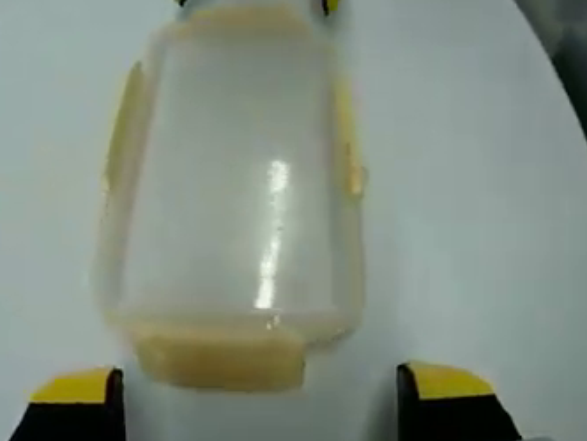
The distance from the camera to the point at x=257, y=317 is 15 centimeters.
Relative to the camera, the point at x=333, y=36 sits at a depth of 21 centimeters.
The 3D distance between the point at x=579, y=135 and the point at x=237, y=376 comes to 26 centimeters.
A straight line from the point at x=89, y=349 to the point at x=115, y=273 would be 4 centimeters long.
